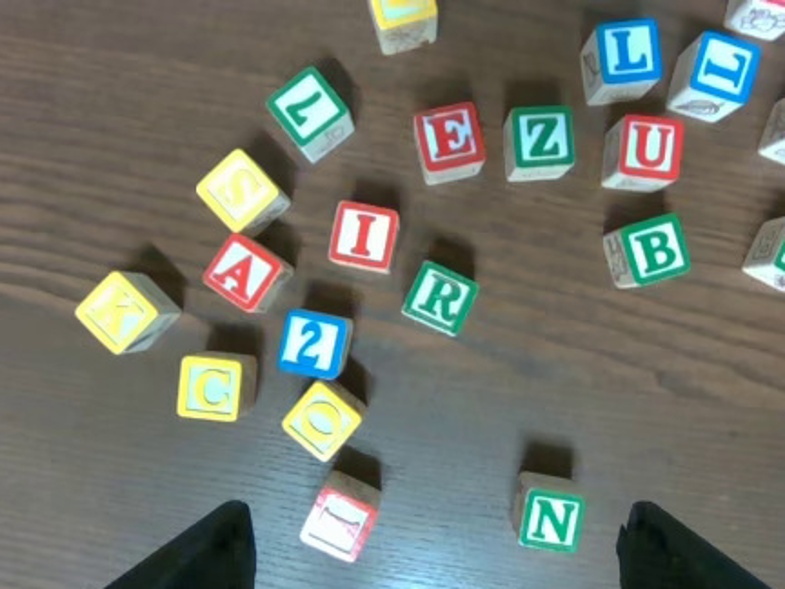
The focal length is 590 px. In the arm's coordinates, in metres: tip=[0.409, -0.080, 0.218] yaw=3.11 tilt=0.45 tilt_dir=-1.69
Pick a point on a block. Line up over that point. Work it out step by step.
Block: pixel (244, 271)
Where the gripper would land: (411, 388)
Offset right in the image ≈ -0.083 m
Offset up in the image ≈ 0.059 m
Image right, in the arm's axes = (cos(yaw), sin(yaw)) = (cos(3.11), sin(3.11)) = (-1.000, 0.032)
Image up, in the arm's axes = (-sin(yaw), cos(yaw)) = (-0.032, -1.000)
Move = offset right × image right + offset up × image up = -0.083 × (-1.000, 0.032) + 0.059 × (-0.032, -1.000) = (0.081, -0.062) m
Target = tip + move = (0.409, -0.080) + (0.081, -0.062) = (0.490, -0.142) m
Length of the move = √(0.081² + (-0.062)²) = 0.102 m
Lined up before moving (within 0.02 m)? 0.102 ≥ 0.02, so no
